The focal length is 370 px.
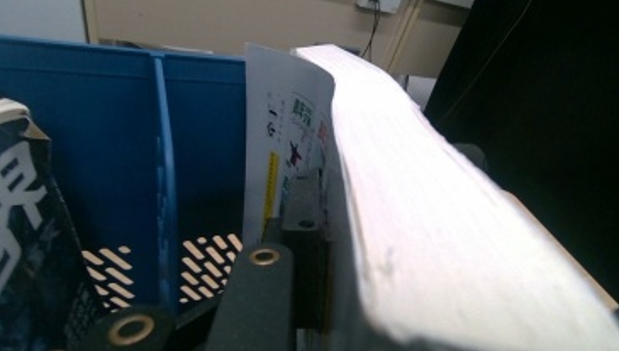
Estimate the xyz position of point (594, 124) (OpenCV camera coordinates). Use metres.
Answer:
(0.996, -0.178, 1.254)

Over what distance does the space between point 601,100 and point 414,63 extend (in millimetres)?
756

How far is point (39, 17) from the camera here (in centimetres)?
114.0

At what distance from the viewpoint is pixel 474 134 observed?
166.8cm

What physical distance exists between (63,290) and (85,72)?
107 mm

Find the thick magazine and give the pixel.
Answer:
(416, 229)

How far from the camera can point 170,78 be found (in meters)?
0.176

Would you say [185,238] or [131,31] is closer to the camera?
[185,238]

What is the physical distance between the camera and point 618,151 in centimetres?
118.5

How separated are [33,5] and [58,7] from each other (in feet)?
0.212

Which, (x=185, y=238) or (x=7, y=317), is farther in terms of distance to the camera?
(x=185, y=238)

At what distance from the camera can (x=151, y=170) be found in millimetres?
203

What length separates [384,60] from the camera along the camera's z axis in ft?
5.443

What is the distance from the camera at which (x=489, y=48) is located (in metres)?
1.387

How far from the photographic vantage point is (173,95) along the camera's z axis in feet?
0.598

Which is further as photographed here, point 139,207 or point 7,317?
point 139,207

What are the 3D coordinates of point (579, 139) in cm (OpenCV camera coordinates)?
(97.7, -12.9, 130.1)

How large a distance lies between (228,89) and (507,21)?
1466mm
